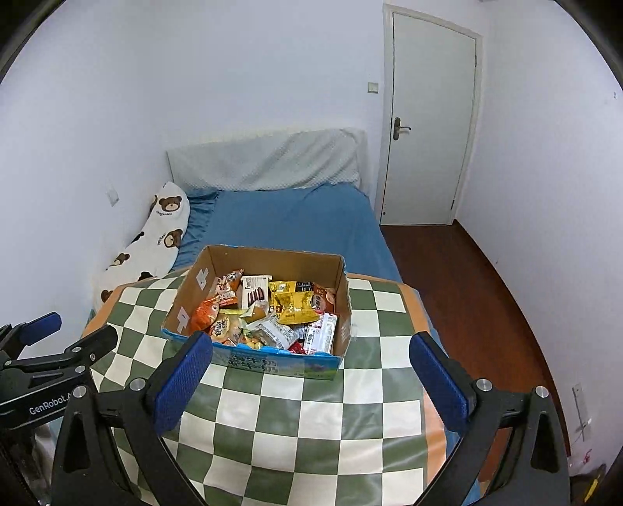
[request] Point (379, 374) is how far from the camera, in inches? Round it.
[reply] 17 inches
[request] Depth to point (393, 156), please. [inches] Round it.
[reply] 66 inches
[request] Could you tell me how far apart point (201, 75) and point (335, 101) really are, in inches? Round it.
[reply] 38 inches
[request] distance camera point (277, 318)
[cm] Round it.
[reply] 45 centimetres
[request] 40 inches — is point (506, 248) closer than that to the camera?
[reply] No
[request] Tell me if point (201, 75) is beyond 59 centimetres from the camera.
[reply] Yes
